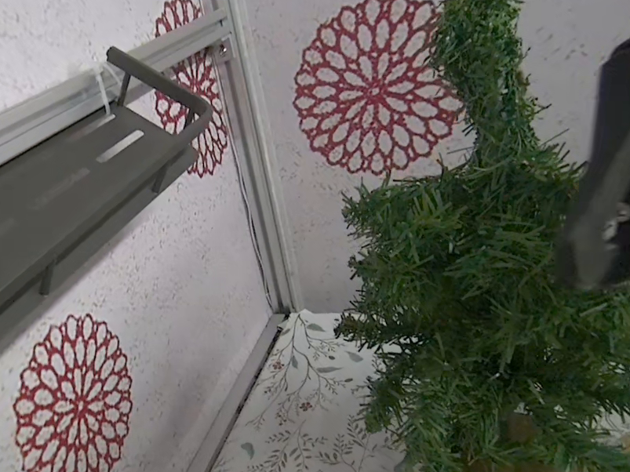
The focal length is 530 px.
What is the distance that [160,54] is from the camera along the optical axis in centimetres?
55.9

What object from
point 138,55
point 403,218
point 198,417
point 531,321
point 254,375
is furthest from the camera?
point 254,375

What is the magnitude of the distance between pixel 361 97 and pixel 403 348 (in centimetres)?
40.4

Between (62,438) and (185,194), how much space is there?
29.8 cm

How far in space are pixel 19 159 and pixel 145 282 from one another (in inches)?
7.85

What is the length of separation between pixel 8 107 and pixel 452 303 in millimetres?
345

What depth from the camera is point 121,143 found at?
1.371 ft

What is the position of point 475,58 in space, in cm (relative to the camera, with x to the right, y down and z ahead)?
(8.5, -9.5, 37.4)

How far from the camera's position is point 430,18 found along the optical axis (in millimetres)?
714

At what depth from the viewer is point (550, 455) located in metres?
0.42

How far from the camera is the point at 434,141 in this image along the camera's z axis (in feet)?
2.52

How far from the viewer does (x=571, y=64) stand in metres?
0.71

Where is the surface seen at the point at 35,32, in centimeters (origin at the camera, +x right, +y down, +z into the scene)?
(-22.4, -15.9, 40.6)

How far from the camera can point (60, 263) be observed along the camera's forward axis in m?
0.31

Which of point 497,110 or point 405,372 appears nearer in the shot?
point 497,110

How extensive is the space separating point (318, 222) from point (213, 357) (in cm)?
28.4

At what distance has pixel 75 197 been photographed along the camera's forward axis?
0.34 m

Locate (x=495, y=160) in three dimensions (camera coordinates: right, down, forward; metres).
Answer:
(0.102, -0.041, 0.388)

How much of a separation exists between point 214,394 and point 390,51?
17.61 inches

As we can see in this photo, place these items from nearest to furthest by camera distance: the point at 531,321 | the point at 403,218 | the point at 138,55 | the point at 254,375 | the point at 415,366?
the point at 531,321 < the point at 403,218 < the point at 415,366 < the point at 138,55 < the point at 254,375

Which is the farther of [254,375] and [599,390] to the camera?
[254,375]

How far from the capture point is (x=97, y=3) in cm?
48.5

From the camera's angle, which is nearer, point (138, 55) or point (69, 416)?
point (69, 416)
